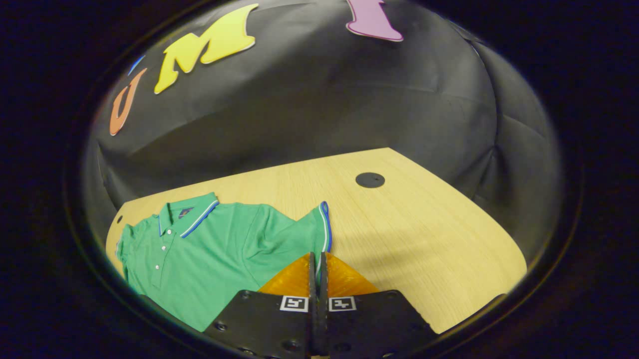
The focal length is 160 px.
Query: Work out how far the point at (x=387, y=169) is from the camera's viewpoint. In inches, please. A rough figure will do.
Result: 13 inches.
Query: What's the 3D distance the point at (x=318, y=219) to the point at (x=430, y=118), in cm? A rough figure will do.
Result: 41 centimetres.
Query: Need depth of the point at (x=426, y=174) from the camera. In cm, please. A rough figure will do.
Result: 29 centimetres.
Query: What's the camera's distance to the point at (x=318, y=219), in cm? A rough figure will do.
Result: 20 centimetres.
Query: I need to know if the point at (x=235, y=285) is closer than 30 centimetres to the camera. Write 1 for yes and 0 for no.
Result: 1
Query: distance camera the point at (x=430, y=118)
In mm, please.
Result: 321 millimetres.
